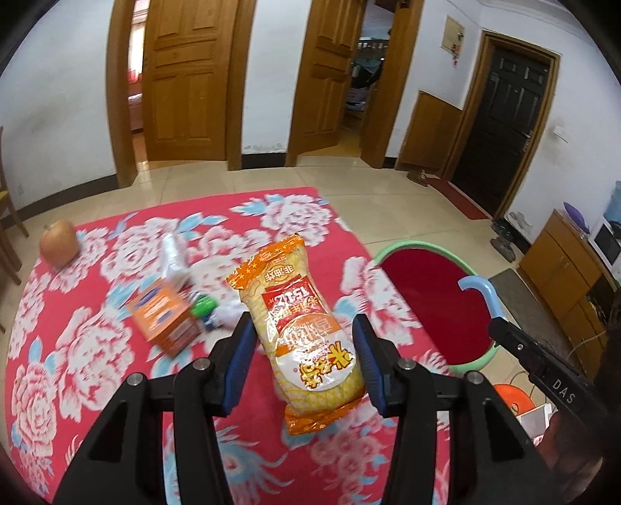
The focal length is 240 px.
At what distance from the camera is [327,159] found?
2.112 meters

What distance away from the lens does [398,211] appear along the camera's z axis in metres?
1.598

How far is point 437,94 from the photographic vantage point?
1690mm

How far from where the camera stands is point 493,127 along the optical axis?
1690 mm

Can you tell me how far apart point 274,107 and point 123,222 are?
1.527 meters

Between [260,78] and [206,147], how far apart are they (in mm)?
735

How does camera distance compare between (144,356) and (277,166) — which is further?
(277,166)

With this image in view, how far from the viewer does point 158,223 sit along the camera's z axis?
31.2cm

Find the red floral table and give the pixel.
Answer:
(78, 369)

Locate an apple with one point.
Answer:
[58, 243]

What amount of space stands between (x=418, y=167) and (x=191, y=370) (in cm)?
277.2

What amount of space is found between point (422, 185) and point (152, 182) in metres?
2.382

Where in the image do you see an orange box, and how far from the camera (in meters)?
(165, 319), 0.162 meters

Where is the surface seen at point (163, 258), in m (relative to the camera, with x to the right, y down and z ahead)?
(-0.160, 0.002, 0.232)

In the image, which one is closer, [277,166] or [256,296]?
[256,296]

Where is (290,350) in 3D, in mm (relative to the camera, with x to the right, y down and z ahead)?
(-7, 40, 96)

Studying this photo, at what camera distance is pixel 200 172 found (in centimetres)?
160.4

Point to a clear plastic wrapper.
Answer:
(173,256)

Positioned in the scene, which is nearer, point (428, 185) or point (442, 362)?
point (442, 362)

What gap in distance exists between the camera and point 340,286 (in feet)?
0.909

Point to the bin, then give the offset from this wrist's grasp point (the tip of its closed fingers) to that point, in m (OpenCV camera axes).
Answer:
(431, 311), offset (0.265, 0.081, 0.322)

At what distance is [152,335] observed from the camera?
0.151 m
